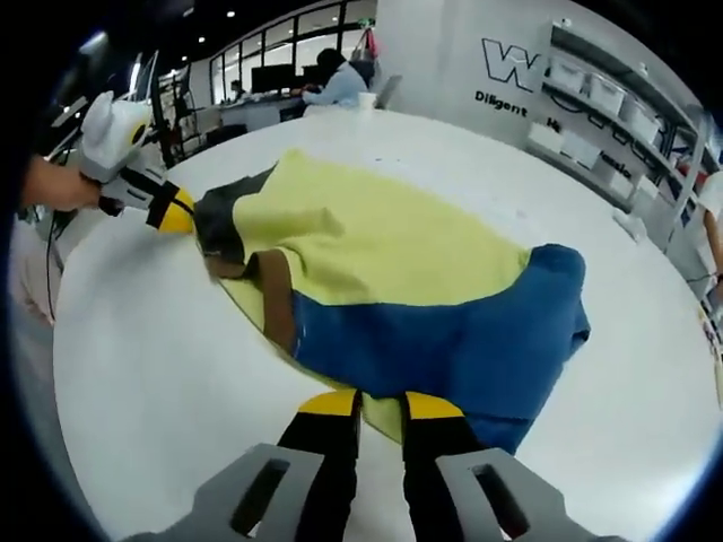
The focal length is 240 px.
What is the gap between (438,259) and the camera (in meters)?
0.17

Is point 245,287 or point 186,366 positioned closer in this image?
point 186,366

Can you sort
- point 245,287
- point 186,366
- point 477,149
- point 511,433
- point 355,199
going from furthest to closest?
point 477,149 > point 355,199 > point 245,287 > point 186,366 > point 511,433

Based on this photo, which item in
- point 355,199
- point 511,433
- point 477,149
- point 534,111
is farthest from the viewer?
point 534,111

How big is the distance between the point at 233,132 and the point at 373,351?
262.2 cm

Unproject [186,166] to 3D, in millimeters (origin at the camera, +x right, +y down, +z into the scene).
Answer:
(-426, -261, 366)

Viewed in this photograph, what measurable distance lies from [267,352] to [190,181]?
38.8cm

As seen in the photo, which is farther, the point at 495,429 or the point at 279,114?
the point at 279,114

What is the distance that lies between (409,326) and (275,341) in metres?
0.08

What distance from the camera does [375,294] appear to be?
0.15 m

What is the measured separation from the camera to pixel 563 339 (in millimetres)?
111

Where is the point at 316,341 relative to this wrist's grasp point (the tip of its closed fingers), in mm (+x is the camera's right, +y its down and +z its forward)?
(-45, -21, 4)

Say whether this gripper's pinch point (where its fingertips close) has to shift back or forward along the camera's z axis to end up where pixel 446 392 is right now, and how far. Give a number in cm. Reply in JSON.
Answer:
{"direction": "back", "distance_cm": 2.0}

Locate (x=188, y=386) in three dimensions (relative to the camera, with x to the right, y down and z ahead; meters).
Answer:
(-0.118, 0.066, 0.105)

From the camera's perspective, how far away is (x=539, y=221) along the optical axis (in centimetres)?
26.8

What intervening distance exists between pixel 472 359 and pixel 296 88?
235.4cm

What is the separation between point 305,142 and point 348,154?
12.8 centimetres

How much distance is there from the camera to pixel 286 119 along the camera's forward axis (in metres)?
1.60

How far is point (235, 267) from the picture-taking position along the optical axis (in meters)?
0.17

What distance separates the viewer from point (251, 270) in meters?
0.16

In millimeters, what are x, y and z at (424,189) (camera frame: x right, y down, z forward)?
(62, -117, 283)

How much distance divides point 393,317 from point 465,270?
2.94 inches

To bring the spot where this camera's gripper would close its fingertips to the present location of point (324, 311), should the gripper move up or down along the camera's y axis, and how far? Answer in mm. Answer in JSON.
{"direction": "up", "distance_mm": 37}

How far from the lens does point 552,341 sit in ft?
0.36

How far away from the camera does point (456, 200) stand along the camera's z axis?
272mm

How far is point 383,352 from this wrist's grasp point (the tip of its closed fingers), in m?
0.02

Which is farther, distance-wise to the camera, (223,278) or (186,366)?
(223,278)
